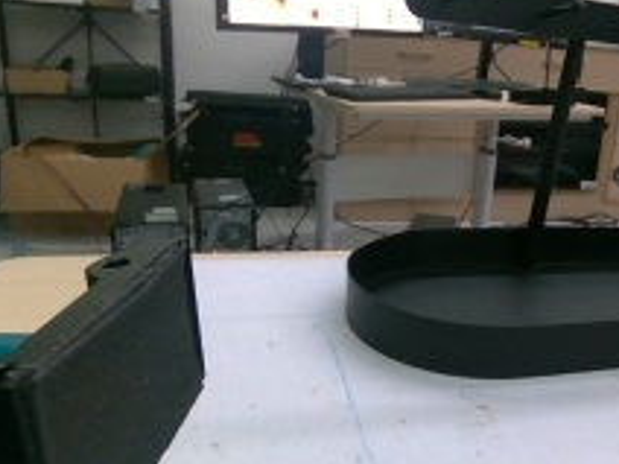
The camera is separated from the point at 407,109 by 1.5 m.
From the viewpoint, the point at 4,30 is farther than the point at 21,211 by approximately 0.5 m.
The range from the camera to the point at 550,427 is 0.3 m.
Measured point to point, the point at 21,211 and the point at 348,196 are 1.2 m apart.
